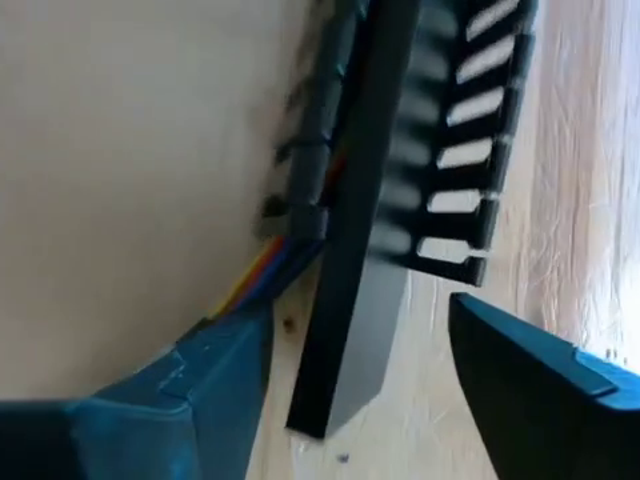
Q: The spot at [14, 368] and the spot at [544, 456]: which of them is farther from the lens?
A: The spot at [14, 368]
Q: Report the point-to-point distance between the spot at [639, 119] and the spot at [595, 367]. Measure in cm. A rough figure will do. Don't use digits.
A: Sixteen centimetres
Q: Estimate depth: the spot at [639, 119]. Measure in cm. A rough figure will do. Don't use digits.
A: Eighteen centimetres
